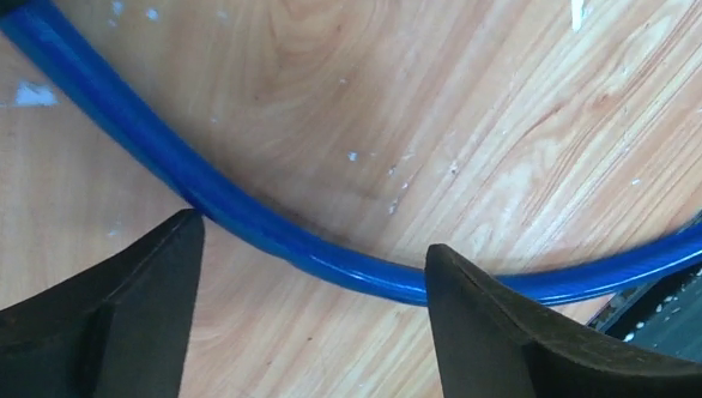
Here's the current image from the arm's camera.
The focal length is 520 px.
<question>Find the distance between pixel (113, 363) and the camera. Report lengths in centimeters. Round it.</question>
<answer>Approximately 8cm.</answer>
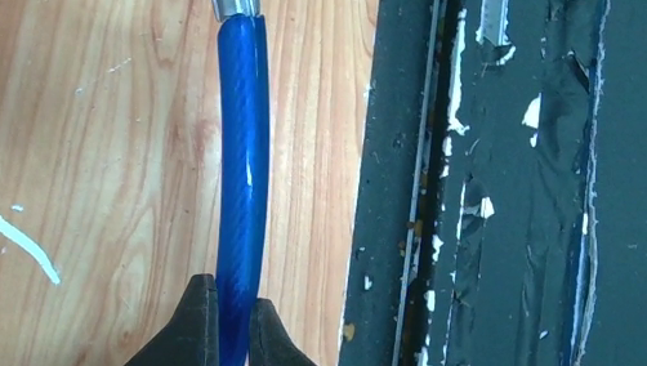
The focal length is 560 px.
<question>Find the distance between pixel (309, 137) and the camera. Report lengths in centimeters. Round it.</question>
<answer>Approximately 20cm.</answer>
